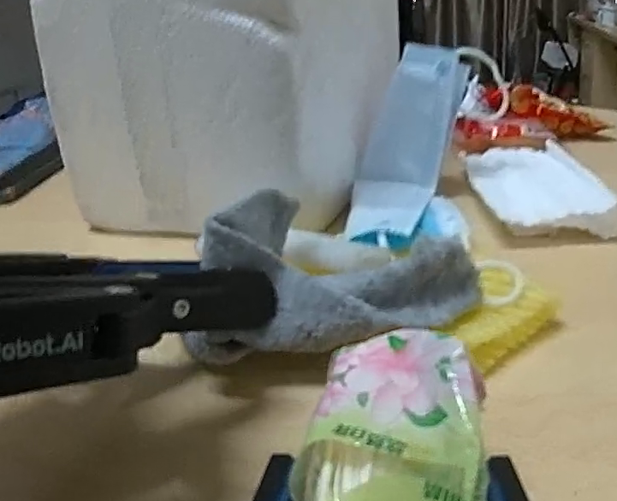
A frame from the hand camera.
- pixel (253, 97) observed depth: 0.237 m.
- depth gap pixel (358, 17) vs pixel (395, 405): 0.164 m.
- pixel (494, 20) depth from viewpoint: 3.151 m.
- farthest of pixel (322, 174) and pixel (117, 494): Pixel (322, 174).
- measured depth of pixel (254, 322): 0.158 m.
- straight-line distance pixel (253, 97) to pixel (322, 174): 0.054 m.
